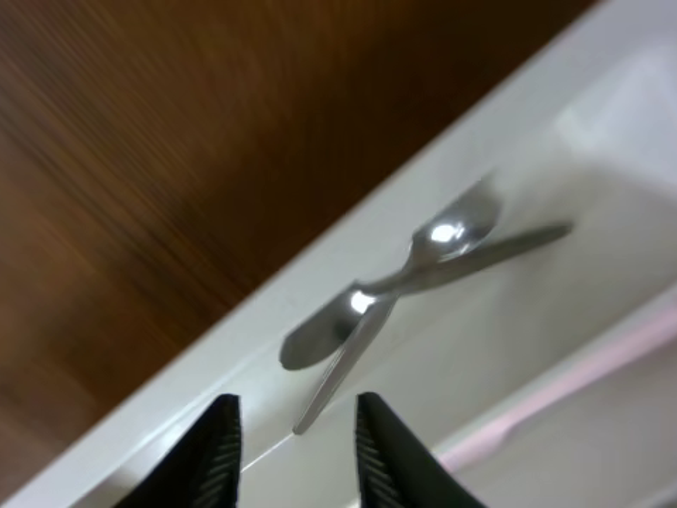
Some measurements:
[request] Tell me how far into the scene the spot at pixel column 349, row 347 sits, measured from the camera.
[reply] 21.1 centimeters
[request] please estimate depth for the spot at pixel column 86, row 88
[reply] 16.4 centimeters
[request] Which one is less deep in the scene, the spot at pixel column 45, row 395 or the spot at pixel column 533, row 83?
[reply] the spot at pixel column 533, row 83
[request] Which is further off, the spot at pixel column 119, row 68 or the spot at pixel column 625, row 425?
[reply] the spot at pixel column 625, row 425
